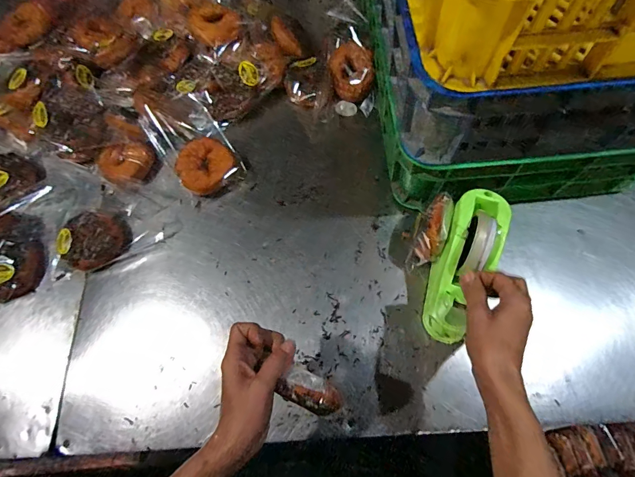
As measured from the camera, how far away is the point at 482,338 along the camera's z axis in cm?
37.0

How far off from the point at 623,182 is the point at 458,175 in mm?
301

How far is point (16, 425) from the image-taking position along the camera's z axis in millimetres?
546

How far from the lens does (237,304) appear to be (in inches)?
22.81

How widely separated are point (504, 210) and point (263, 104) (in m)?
0.465

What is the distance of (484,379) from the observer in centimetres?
36.3

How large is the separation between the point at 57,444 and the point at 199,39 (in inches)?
28.36

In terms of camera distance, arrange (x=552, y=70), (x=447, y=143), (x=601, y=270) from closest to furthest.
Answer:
1. (x=552, y=70)
2. (x=447, y=143)
3. (x=601, y=270)

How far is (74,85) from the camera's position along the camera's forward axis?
0.663m

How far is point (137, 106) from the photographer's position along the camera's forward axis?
653 millimetres

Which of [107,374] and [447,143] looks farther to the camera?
[107,374]

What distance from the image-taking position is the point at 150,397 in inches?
21.60

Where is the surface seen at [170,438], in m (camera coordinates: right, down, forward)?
(-0.203, 0.278, 0.528)

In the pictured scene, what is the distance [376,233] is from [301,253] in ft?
0.423

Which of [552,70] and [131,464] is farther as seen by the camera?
[131,464]

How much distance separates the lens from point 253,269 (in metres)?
0.600

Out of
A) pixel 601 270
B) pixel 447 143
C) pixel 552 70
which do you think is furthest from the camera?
pixel 601 270

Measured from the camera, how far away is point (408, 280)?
1.867 feet

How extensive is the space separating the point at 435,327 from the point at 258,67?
53.2cm

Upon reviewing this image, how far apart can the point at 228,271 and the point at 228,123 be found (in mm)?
277

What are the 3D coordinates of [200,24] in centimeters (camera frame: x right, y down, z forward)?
(-22.4, -41.3, 73.1)

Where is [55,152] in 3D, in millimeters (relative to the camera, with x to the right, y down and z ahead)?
(-468, -154, 691)

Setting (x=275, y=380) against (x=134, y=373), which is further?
(x=134, y=373)
